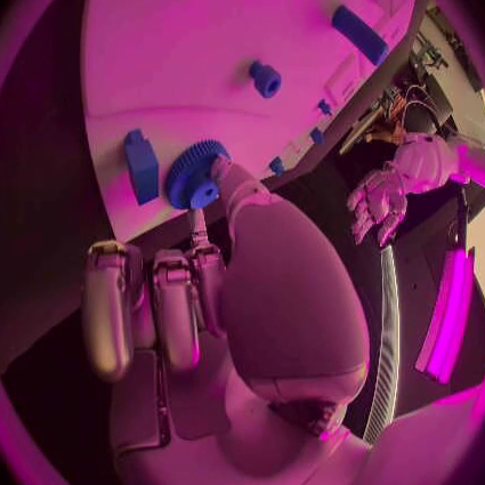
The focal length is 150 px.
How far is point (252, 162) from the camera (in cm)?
19.9
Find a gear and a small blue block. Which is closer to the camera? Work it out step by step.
Gear: pixel (194, 174), depth ~ 11.0 cm
Small blue block: pixel (142, 166), depth ~ 5.7 cm
Compare the depths: 5.7 < 11.0
Closer to the camera: small blue block
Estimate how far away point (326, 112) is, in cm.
17.5
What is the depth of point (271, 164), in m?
0.243
